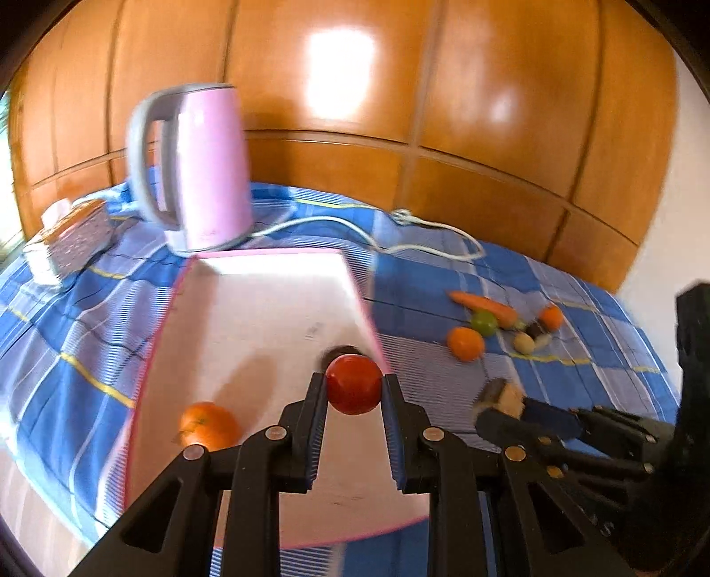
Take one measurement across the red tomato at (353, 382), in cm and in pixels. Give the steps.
True size ≈ 2.9 cm
Edges: (353, 354), (353, 415)
Apparent size = 415 - 354 = 61 px
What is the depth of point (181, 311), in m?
0.241
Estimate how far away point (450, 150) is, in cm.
42.9
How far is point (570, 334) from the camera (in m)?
0.332
